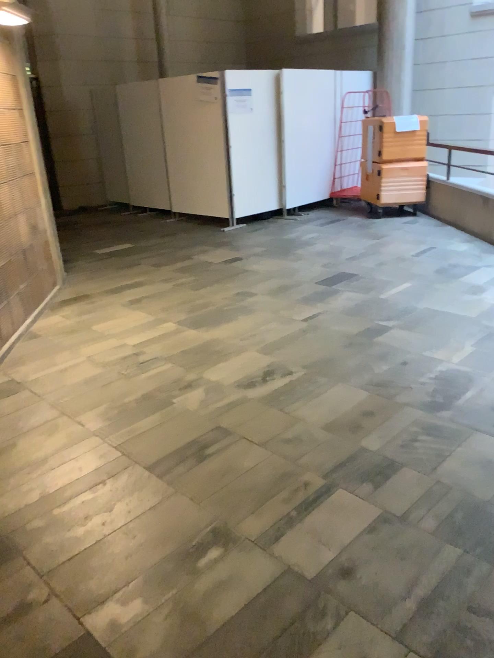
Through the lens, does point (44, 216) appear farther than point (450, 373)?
Yes

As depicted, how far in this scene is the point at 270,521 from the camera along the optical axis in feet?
6.78

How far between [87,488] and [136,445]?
356 mm

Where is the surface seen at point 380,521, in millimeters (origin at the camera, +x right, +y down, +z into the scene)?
(501, 743, 2031)

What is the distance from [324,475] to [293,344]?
4.56 ft

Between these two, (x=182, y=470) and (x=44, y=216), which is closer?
(x=182, y=470)

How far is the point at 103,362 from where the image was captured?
3.52m

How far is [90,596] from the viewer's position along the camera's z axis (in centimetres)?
179

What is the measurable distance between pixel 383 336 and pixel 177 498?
6.42 ft

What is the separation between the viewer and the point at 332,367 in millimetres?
3268

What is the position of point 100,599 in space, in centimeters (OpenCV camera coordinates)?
(-47, 90, 178)

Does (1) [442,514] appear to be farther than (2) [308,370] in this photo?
No

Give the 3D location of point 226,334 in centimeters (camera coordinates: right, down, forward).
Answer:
(-14, 9, 385)

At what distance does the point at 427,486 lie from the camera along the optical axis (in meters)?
2.20

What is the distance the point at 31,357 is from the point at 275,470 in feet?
6.77

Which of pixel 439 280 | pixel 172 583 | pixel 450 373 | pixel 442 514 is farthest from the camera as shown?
pixel 439 280

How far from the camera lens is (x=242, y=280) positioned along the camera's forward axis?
4.98m

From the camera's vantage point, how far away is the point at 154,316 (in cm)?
427

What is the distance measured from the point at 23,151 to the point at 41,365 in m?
1.70

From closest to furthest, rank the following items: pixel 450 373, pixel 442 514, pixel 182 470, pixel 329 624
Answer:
pixel 329 624 → pixel 442 514 → pixel 182 470 → pixel 450 373

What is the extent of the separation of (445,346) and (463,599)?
1.96m

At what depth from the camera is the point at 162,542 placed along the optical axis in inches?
78.6

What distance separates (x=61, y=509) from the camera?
2.19 meters
